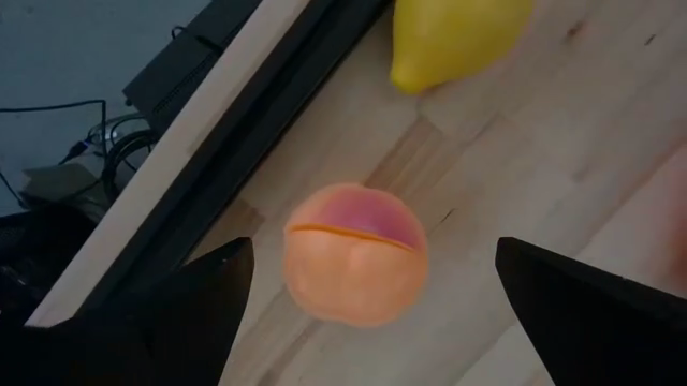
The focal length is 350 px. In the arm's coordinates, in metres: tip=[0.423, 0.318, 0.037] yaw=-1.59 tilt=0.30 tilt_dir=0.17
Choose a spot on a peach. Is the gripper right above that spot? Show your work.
Peach: at (354, 252)
Where the gripper would land: (377, 257)
Error right in the image ≈ -0.007 m
Error up in the image ≈ 0.002 m
Image right, in the arm's axes = (cos(yaw), sin(yaw)) = (cos(-1.59), sin(-1.59)) = (-0.019, -1.000)
Image up, in the arm's axes = (-sin(yaw), cos(yaw)) = (1.000, -0.019)
Move = error right × image right + error up × image up = -0.007 × (-0.019, -1.000) + 0.002 × (1.000, -0.019) = (0.002, 0.007) m
New position = tip + move = (0.423, 0.318) + (0.002, 0.007) = (0.425, 0.325) m
Length of the move = √(0.002² + 0.007²) = 0.007 m
Lined up (within 0.02 m)? 0.007 < 0.02, so yes
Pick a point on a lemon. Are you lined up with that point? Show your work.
Lemon: at (456, 38)
Where the gripper would land: (377, 257)
Error right in the image ≈ 0.027 m
Error up in the image ≈ 0.071 m
Image right, in the arm's axes = (cos(yaw), sin(yaw)) = (cos(-1.59), sin(-1.59)) = (-0.019, -1.000)
Image up, in the arm's axes = (-sin(yaw), cos(yaw)) = (1.000, -0.019)
Move = error right × image right + error up × image up = 0.027 × (-0.019, -1.000) + 0.071 × (1.000, -0.019) = (0.070, -0.028) m
New position = tip + move = (0.423, 0.318) + (0.070, -0.028) = (0.493, 0.290) m
Length of the move = √(0.070² + (-0.028)²) = 0.075 m
Lined up (within 0.02 m)? 0.075 ≥ 0.02, so no
